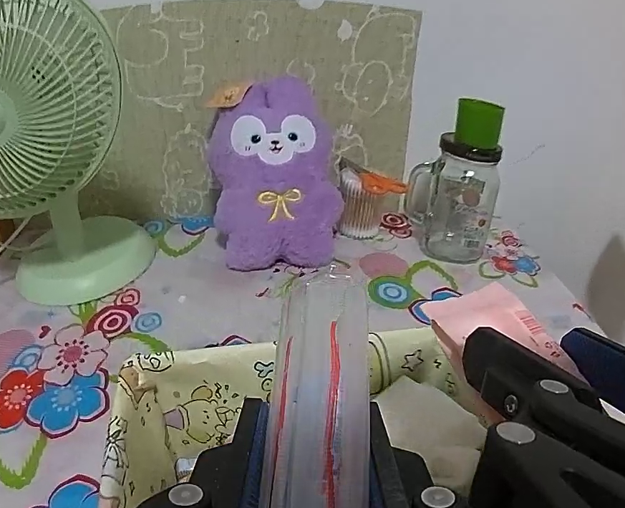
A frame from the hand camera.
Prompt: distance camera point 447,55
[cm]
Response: about 51.9 centimetres

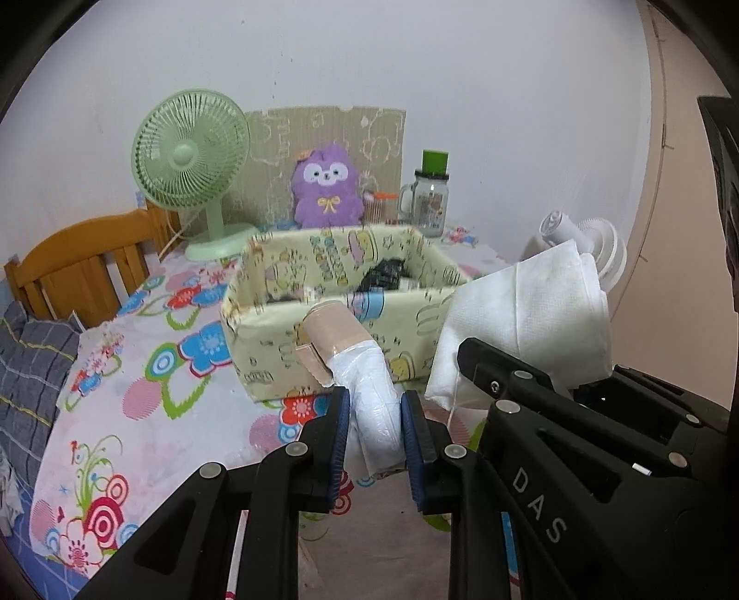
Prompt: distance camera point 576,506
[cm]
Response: about 3.2 centimetres

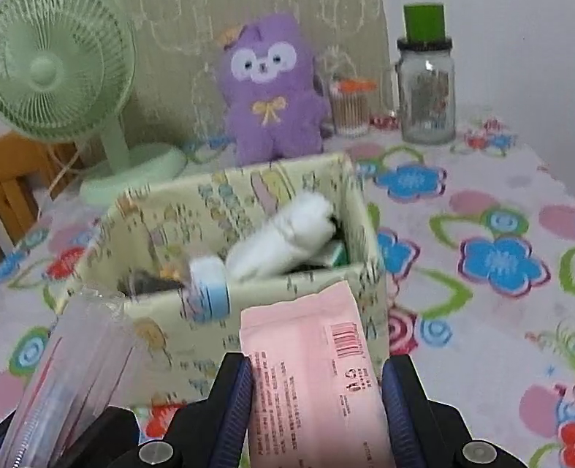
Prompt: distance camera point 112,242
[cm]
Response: about 32.6 centimetres

